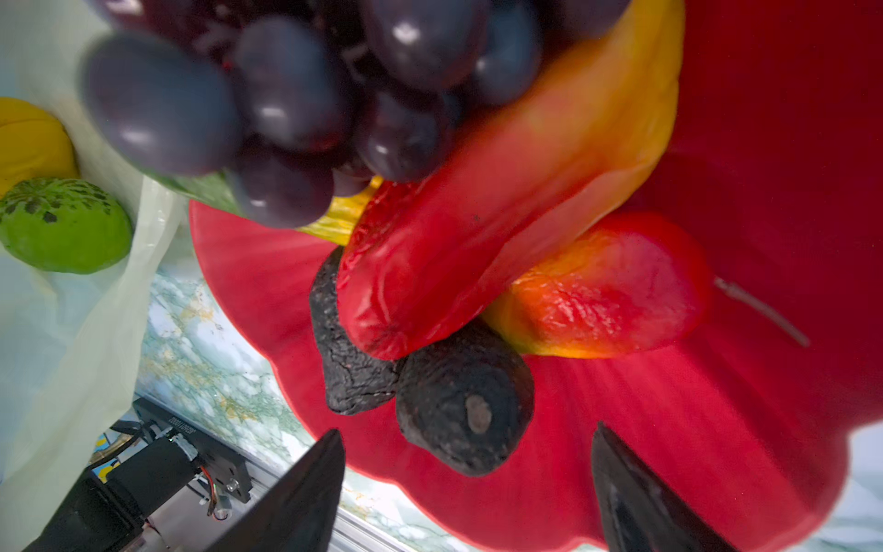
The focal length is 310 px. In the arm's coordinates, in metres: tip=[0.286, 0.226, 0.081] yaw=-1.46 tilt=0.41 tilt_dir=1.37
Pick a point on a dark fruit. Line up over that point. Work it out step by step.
Dark fruit: at (459, 382)
Spot straight below the gripper: (462, 443)
Error right in the image ~ -0.002 m
Error up in the image ~ 0.019 m
Image right, in the arm's axes = (cos(yaw), sin(yaw)) = (cos(-1.46), sin(-1.46)) = (0.111, -0.994)
Image up, in the arm's axes = (-sin(yaw), cos(yaw)) = (0.994, 0.111)
Move = error right * image right + error up * image up = -0.002 * (0.111, -0.994) + 0.019 * (0.994, 0.111) = (0.019, 0.004) m
Goal = tip + move = (0.286, 0.226) + (0.019, 0.004) = (0.305, 0.230) m
Length of the move = sqrt(0.019**2 + 0.004**2) = 0.019 m
Lined up before the move (within 0.02 m)? 0.019 < 0.02, so yes
